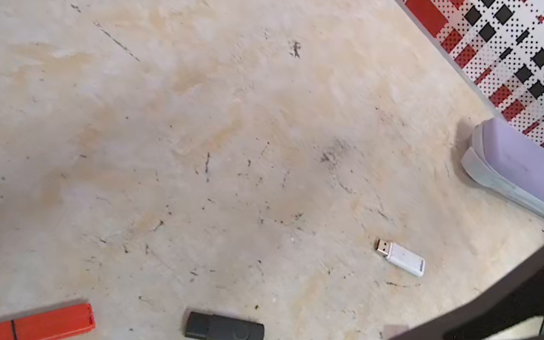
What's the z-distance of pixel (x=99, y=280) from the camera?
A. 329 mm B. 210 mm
A.
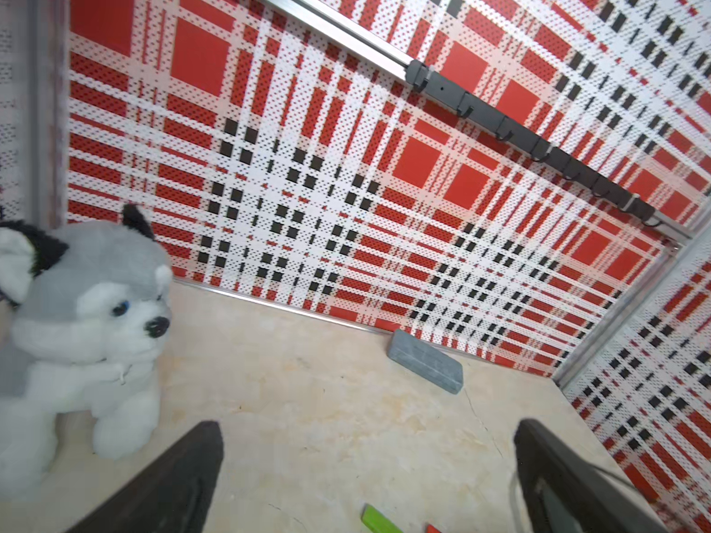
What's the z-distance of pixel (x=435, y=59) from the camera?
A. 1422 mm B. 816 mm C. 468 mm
C.
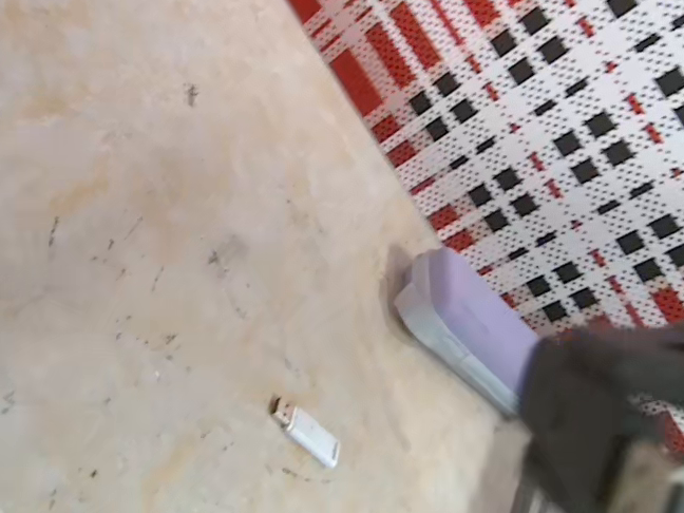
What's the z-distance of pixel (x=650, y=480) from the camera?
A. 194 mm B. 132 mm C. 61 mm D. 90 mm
B.
